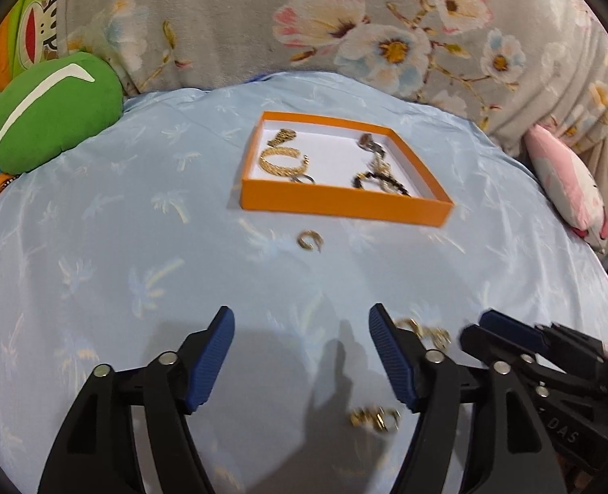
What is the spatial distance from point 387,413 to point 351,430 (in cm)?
2.3

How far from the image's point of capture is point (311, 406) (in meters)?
0.112

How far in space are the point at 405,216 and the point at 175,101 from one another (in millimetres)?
439

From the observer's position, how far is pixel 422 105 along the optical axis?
50.5 centimetres

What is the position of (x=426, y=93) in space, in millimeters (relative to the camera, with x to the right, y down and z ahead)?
(311, -382, 480)

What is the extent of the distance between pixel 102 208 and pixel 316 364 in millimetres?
242

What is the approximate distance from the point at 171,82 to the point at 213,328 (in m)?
0.563

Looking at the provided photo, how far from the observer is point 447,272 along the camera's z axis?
0.636 ft

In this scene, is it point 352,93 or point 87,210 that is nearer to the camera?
point 87,210

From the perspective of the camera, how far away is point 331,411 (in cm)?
11.1

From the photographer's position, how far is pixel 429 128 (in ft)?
1.384

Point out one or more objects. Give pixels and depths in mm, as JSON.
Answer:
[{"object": "palm-print bedsheet", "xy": [139, 222], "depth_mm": 183}]

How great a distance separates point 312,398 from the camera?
11.5 centimetres

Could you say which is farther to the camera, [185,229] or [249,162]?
[249,162]

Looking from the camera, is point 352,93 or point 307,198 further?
point 352,93

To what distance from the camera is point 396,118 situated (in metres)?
0.410

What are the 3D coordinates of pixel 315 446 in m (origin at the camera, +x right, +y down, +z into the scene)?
(0.006, 0.101, 0.096)

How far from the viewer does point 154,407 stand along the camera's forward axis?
1.93 inches
